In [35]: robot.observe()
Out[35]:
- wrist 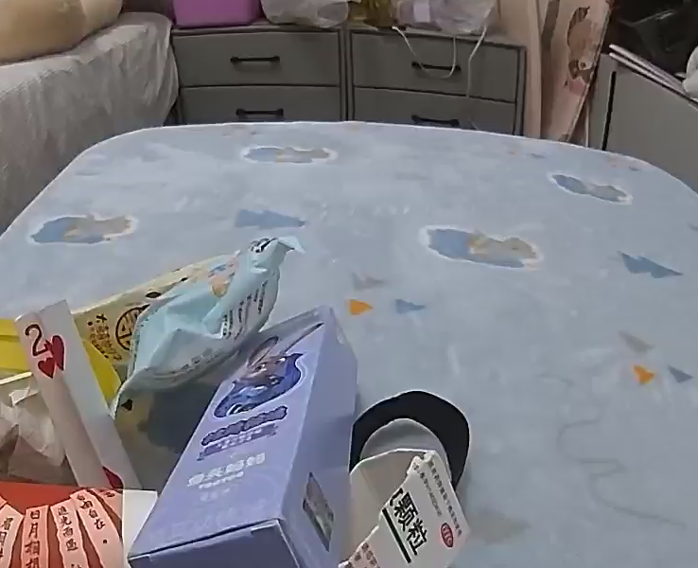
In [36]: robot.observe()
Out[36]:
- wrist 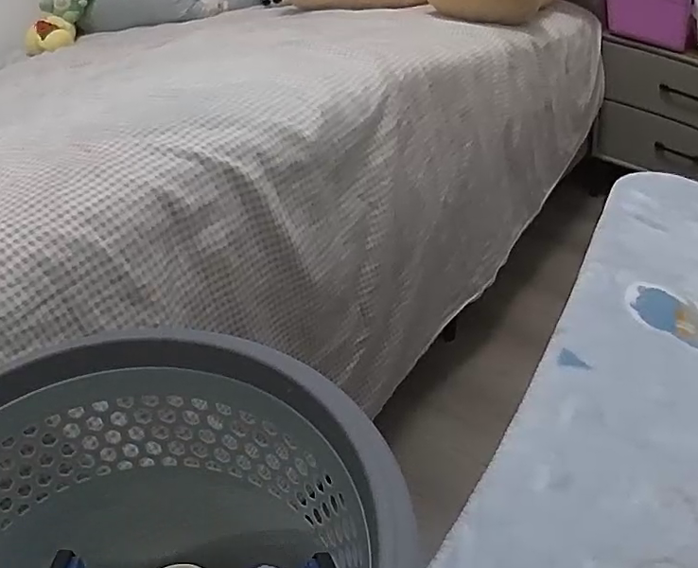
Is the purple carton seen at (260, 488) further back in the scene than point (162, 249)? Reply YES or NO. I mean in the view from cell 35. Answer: NO
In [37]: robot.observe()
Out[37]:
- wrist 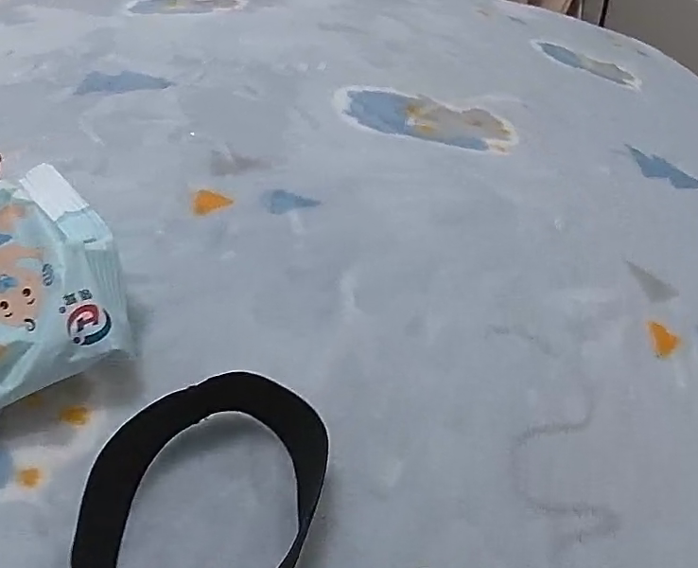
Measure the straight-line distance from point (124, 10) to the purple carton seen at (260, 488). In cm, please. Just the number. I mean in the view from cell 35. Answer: 166.2
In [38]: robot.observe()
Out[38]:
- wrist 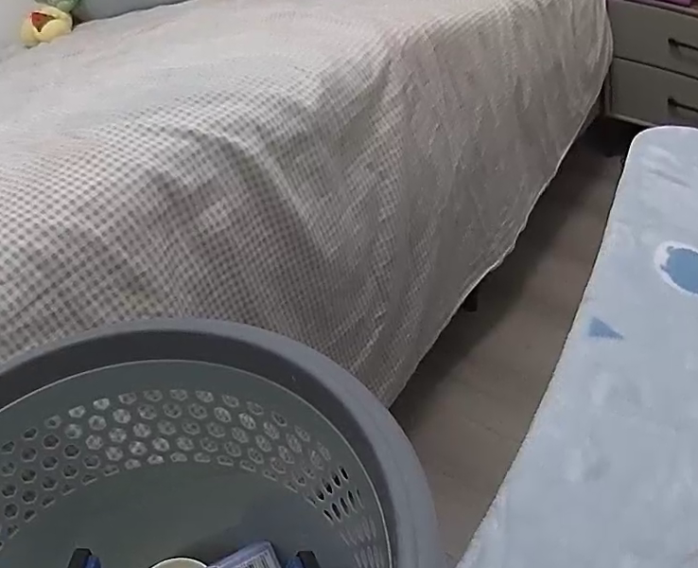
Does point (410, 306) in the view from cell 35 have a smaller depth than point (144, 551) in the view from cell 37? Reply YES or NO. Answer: NO
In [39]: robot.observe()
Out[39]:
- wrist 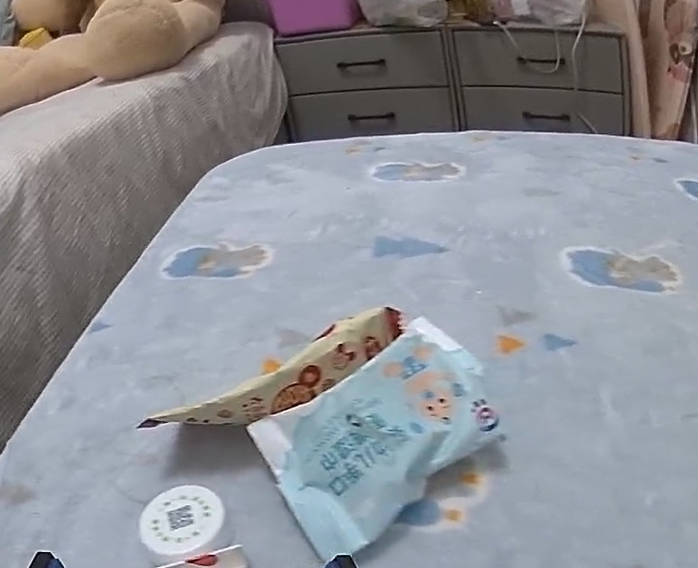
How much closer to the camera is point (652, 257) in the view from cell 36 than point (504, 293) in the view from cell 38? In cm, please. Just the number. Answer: 60.7
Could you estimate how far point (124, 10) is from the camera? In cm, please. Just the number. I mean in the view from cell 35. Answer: 144.4
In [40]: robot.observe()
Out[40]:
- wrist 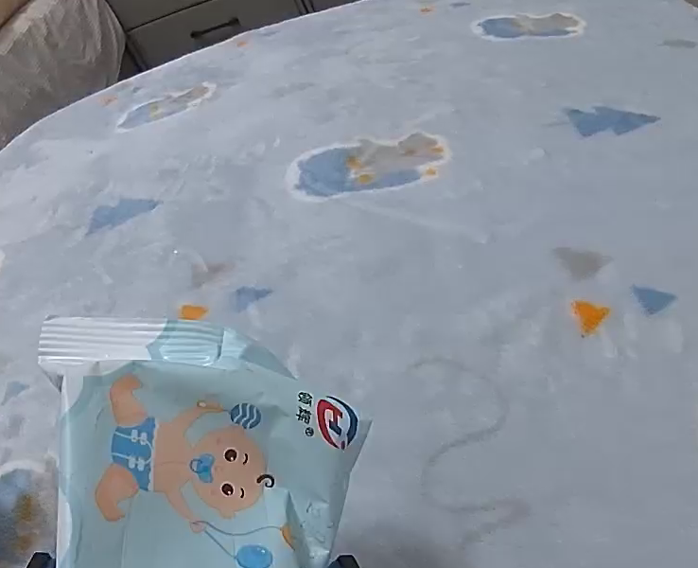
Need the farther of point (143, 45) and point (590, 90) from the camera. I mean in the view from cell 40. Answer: point (143, 45)
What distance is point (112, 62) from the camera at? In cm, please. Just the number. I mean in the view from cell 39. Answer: 101.5
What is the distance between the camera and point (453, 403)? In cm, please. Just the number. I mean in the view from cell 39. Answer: 24.4
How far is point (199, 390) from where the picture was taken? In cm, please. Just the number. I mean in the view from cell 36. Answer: 28.4
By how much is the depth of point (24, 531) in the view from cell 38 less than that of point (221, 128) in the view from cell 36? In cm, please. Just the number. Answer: 18.2
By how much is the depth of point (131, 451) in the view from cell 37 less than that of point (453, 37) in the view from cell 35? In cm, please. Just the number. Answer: 129.5
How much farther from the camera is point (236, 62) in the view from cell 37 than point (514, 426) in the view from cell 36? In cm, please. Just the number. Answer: 5.3
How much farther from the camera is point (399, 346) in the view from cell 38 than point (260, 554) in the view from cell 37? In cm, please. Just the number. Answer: 55.1
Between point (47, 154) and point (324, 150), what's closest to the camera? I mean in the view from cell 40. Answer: point (324, 150)
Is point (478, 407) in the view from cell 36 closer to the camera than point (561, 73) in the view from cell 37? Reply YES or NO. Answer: NO
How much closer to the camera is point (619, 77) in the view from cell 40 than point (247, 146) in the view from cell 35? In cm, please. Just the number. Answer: 24.3
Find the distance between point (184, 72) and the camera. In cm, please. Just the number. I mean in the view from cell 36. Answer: 62.1
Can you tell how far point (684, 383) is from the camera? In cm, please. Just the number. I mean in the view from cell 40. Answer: 17.8
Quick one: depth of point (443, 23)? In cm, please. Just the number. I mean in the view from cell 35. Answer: 142.4
